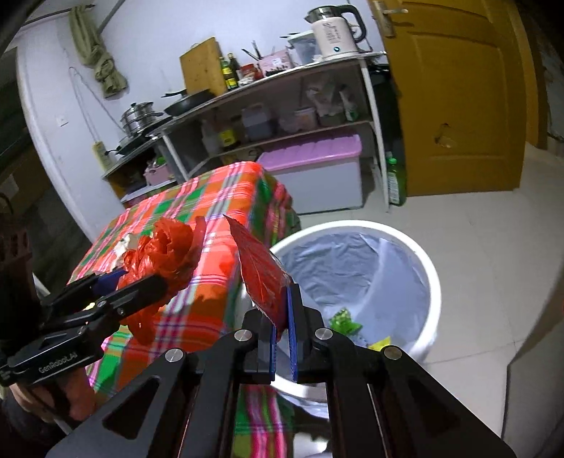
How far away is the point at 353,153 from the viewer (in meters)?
0.876

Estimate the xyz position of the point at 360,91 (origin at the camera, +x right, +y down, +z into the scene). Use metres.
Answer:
(0.423, -0.745, 0.980)

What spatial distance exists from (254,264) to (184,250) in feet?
0.207

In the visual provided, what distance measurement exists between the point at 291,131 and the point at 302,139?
0.091m

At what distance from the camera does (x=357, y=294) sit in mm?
380

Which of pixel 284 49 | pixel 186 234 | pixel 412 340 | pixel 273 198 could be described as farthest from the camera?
pixel 284 49

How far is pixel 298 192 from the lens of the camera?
3.587ft

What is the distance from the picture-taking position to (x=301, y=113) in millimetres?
1058

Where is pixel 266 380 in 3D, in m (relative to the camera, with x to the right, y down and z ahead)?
(-0.005, 0.053, 0.064)

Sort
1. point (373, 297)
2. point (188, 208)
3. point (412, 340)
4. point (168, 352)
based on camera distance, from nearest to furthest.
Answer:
point (168, 352)
point (412, 340)
point (373, 297)
point (188, 208)

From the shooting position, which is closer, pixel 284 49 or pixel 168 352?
pixel 168 352

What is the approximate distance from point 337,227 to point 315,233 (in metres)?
0.033

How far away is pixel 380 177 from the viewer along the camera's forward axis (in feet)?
3.736

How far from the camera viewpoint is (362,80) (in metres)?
0.947

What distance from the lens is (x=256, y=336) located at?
0.076 m

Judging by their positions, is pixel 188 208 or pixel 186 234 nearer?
pixel 186 234

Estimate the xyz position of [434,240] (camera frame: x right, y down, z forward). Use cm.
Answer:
(64.1, 4.1, 77.4)

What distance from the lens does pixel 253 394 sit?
198mm

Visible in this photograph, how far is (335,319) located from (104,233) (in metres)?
0.758

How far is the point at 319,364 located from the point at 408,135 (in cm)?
105.4

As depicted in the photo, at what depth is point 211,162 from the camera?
1376 millimetres

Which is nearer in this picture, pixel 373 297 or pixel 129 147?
pixel 373 297

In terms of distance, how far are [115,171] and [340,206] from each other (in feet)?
5.155
